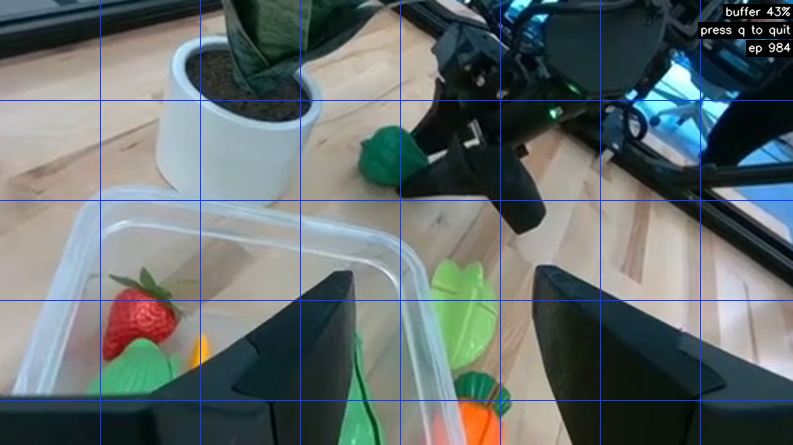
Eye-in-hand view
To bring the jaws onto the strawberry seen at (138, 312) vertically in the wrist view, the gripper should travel 7.7cm down.
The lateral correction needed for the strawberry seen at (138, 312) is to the left.
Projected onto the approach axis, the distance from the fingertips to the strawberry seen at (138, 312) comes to 11.4cm.
